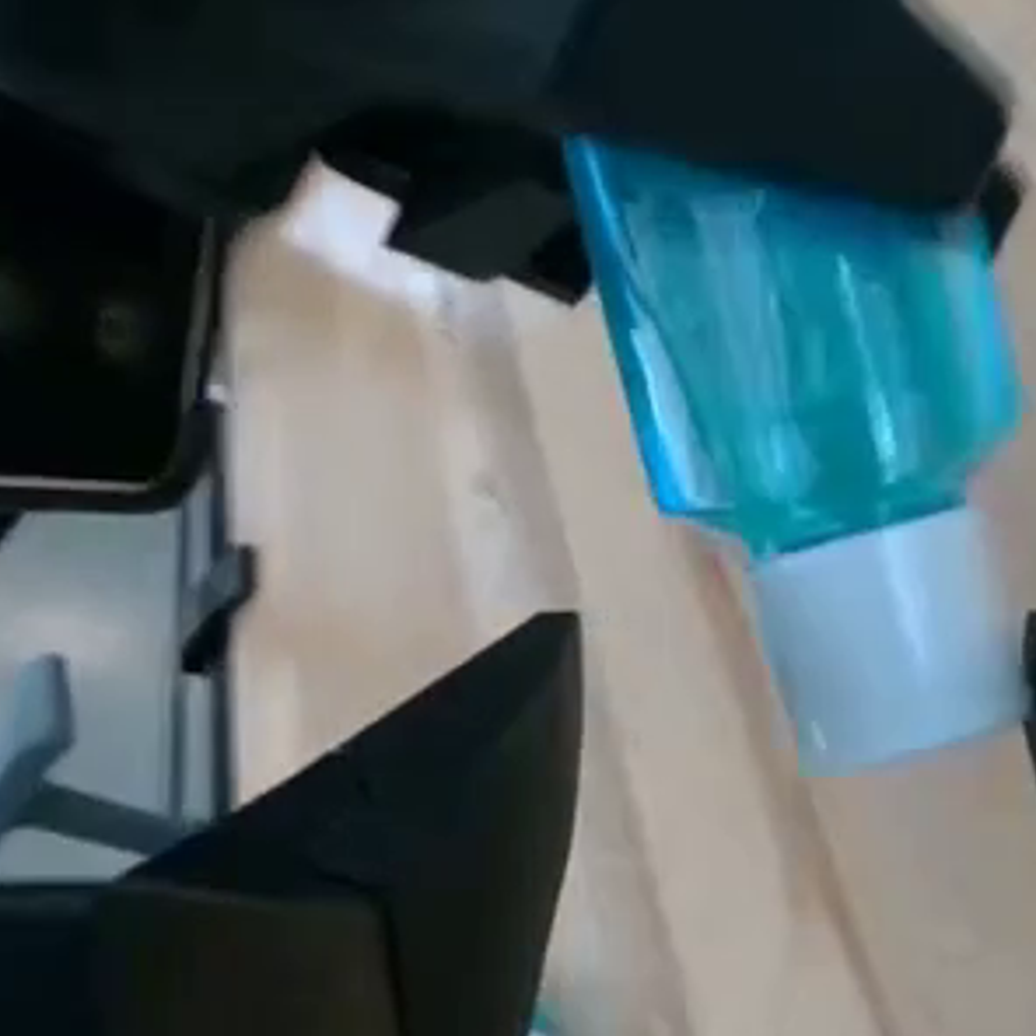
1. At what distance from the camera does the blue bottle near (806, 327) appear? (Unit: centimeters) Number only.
9.7
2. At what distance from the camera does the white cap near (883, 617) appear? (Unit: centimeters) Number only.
9.6
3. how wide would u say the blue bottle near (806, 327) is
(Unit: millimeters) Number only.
33
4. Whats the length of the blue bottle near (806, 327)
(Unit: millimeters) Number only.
49
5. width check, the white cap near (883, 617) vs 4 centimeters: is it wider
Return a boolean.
false
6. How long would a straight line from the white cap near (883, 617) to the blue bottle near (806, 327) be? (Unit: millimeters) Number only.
26
